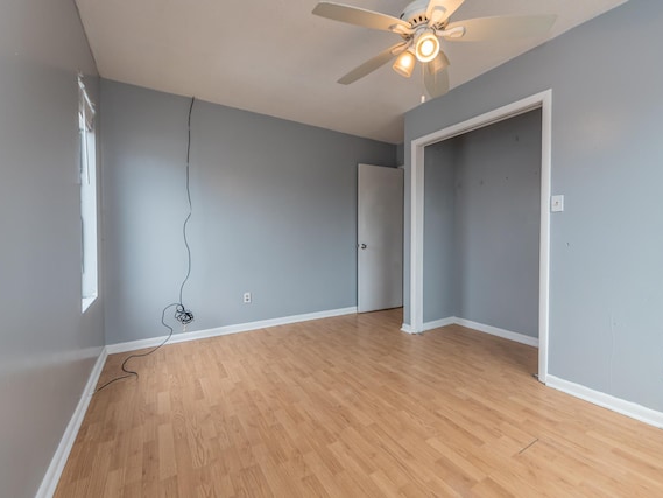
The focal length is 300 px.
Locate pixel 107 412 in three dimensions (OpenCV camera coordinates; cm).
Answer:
(-135, 99, 187)

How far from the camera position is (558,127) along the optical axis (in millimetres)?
2012

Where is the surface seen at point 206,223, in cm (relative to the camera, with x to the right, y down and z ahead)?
(-131, -27, 321)

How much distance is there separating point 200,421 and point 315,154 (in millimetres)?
3074

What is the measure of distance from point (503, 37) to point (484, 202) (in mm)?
2071

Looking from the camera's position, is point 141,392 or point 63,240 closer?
point 63,240

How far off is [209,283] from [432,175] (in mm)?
2728

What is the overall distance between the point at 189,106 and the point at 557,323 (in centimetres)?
375

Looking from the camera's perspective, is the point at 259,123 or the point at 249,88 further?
the point at 259,123

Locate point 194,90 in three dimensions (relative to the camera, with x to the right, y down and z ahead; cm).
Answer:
(-131, -152, 292)

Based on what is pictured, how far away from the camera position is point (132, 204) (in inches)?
113

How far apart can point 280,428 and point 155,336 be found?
1.93 metres

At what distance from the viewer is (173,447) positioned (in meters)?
1.56

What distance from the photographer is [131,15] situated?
6.36 feet

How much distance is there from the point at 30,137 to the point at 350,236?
3.28m

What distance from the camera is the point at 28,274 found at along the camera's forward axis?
3.84 feet

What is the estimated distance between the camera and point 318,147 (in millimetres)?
3861

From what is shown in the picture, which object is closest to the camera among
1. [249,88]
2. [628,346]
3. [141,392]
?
[628,346]

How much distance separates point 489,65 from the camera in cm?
235

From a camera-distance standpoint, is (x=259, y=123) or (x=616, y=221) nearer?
(x=616, y=221)

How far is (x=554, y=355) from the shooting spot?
207 centimetres

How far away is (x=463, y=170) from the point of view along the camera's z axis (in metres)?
3.48

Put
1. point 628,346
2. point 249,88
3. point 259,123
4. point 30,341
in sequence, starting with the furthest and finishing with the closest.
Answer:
1. point 259,123
2. point 249,88
3. point 628,346
4. point 30,341
